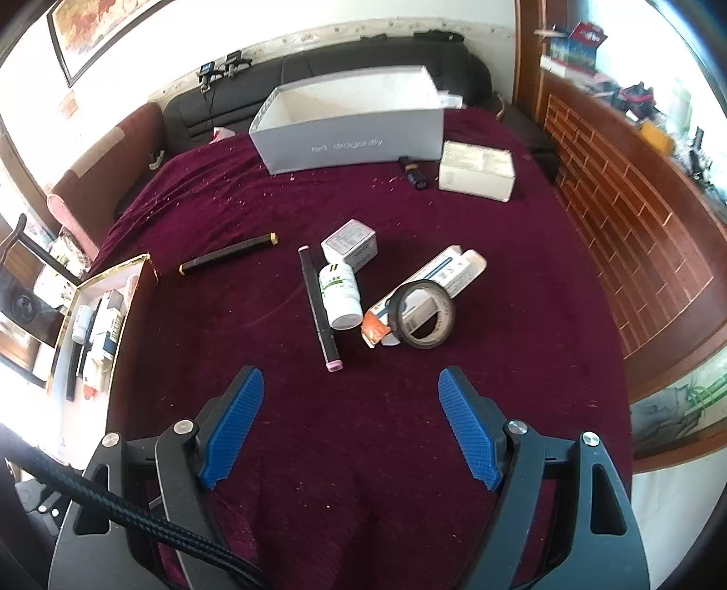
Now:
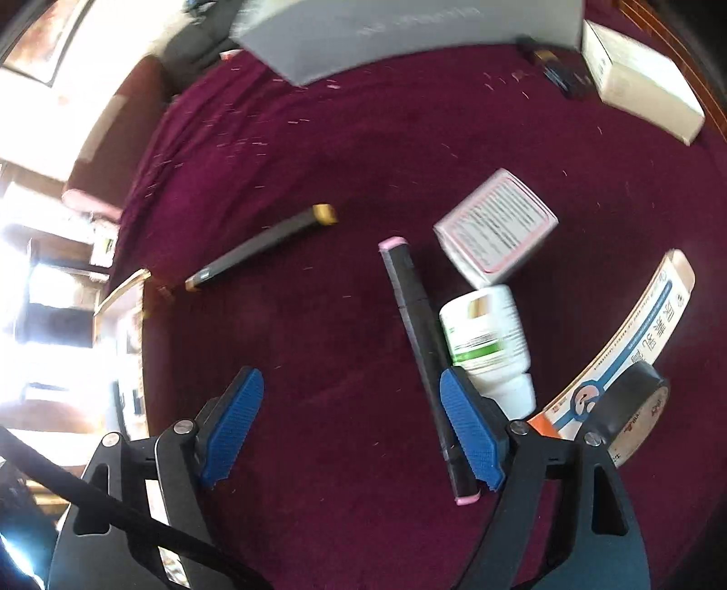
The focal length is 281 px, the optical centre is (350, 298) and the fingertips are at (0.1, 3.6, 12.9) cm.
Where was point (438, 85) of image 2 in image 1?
[346, 183]
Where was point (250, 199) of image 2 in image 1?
[229, 230]
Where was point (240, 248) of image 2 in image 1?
[220, 250]
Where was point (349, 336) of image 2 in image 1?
[273, 293]
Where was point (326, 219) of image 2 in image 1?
[273, 240]
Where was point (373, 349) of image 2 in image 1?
[285, 298]
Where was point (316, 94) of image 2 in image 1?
[280, 181]
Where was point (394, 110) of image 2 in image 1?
[320, 194]
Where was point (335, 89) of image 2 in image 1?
[291, 180]
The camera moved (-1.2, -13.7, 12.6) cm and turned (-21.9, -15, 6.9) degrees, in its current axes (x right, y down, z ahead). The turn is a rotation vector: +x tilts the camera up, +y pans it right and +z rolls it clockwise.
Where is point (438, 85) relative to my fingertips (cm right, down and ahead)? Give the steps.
Same point in image 1: (346, 183)
Lens distortion: too large to triangulate
Depth ≈ 16.1 cm
Right of the camera ≈ 6.8 cm
Down from the camera ≈ -16.4 cm
Offset = (right, down, depth) - fingertips = (6.8, -16.4, 16.1) - (0.1, 3.6, 12.9) = (6.7, -20.0, 3.2) cm
Is that point where the fingertips would close? no
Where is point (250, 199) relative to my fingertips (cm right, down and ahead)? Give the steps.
Same point in image 1: (229, 230)
Lens distortion: small
Without the rotation = (229, 230) rotated by (21.9, 15, -6.9) degrees = (282, 123)
Parallax in y = 123 - 199 = -76 px
Pixels from centre = 123 - 298 = -175 px
Depth = (focal length · move down - pixels from centre · move ahead) / parallax = (281 · (-13.7) - (-175) · 12.6) / (-76) = (-3849.7 - (-2205)) / (-76) = -1644.7 / (-76) = 21.6 cm
Right of the camera ≈ -8.5 cm
Down from the camera ≈ -8.4 cm
Offset = (right, down, depth) - fingertips = (-8.5, -8.4, 21.6) - (0.1, 3.6, 12.9) = (-8.6, -12.0, 8.7) cm
Is that point where the fingertips would close? no
